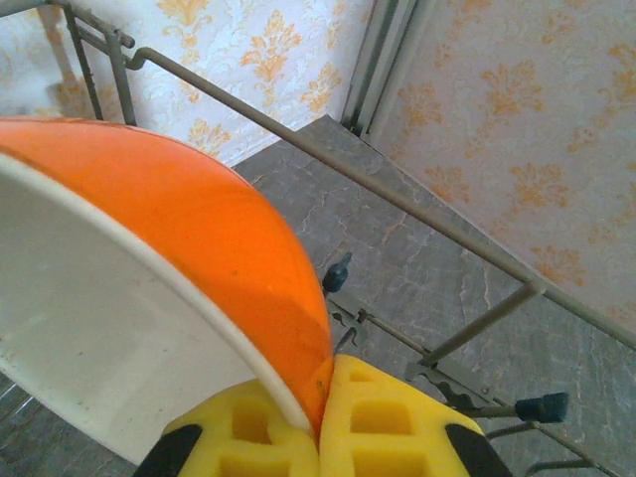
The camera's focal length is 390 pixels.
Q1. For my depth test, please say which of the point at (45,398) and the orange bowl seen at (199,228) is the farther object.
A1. The point at (45,398)

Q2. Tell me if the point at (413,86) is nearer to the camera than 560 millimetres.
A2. Yes

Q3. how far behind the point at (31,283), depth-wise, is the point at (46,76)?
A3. Approx. 69 millimetres

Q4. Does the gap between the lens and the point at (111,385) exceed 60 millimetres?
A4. Yes

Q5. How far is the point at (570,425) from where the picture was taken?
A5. Approx. 274 millimetres

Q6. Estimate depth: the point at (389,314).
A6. Approx. 295 millimetres

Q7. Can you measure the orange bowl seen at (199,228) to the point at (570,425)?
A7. Approx. 320 millimetres

